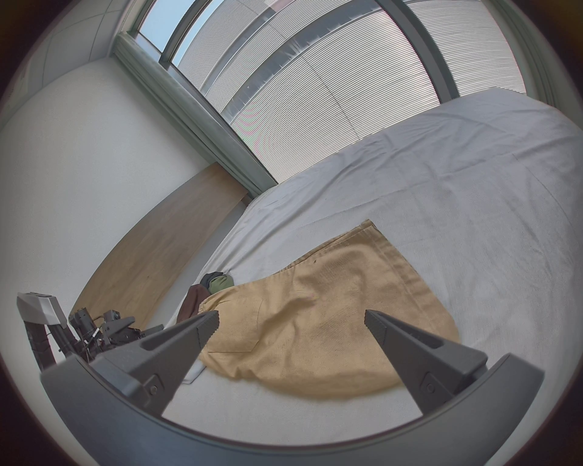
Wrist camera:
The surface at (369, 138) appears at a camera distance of 0.69 m.
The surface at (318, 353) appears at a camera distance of 0.17 m.
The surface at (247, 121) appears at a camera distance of 1.02 m.
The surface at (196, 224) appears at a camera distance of 0.95 m.
